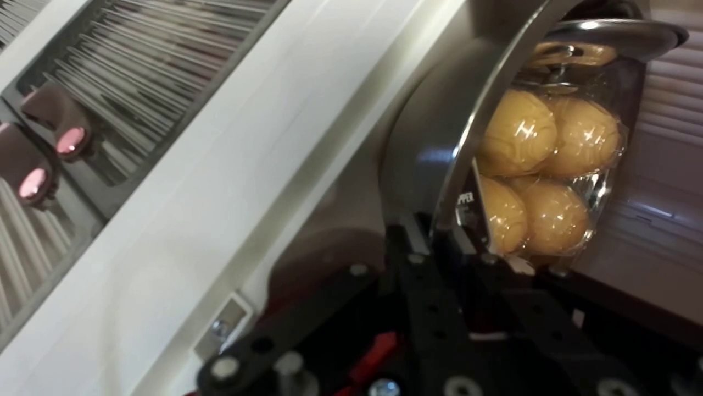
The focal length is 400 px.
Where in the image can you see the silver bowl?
(425, 143)

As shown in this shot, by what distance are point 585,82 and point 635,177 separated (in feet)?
0.566

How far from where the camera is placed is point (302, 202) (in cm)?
12.8

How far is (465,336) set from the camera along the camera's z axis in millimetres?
88

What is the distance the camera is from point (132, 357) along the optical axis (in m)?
0.117

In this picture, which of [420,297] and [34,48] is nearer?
[420,297]

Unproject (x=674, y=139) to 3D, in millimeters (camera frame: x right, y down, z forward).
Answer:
(219, -40, 274)

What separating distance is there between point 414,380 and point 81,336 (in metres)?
0.109

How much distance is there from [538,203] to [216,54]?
0.562 feet

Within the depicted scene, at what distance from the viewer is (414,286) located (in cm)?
11.1

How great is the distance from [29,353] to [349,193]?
0.388 feet

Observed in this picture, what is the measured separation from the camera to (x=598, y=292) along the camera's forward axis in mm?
113

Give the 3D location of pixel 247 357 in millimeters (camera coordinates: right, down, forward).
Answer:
(-22, 34, 86)

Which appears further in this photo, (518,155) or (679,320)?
(518,155)

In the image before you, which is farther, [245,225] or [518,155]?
[518,155]

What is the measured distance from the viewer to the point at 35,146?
0.653ft

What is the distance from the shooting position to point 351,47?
0.456 ft

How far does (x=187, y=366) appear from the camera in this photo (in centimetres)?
11.7
